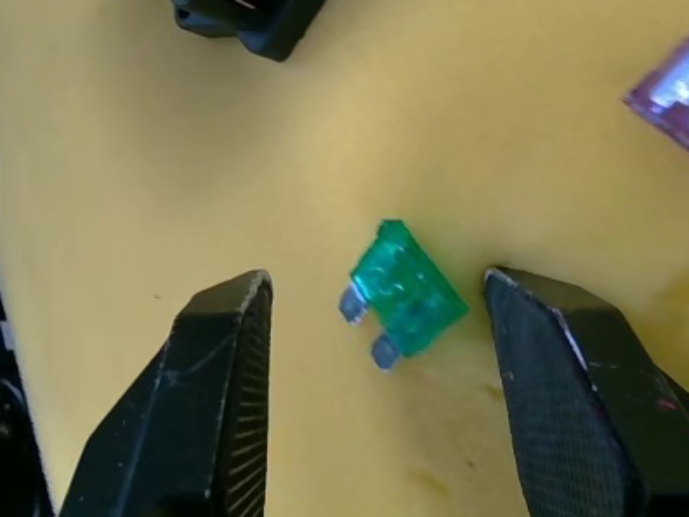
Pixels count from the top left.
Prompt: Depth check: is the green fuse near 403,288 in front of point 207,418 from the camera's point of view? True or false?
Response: False.

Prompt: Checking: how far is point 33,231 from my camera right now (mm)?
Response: It's about 191 mm away.

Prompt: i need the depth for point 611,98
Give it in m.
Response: Somewhere near 0.090 m.

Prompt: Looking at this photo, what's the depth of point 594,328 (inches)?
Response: 3.0 in, roughly.

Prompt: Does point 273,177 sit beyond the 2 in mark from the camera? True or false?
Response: True.

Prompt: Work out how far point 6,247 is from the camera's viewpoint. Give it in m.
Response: I'd say 0.203 m.

